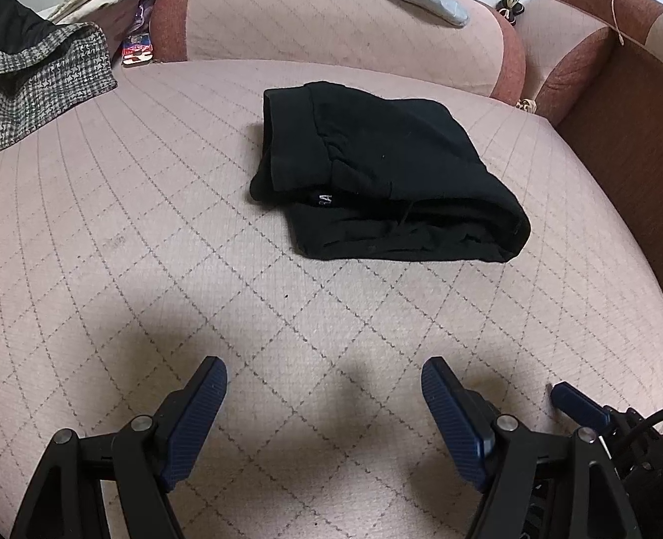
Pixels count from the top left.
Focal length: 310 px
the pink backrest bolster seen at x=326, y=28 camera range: 0.422 m
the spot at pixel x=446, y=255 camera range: 0.222 m
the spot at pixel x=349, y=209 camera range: 0.198 m
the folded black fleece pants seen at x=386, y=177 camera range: 0.177 m
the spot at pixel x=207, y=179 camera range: 0.232 m
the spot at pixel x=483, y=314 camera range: 0.202 m
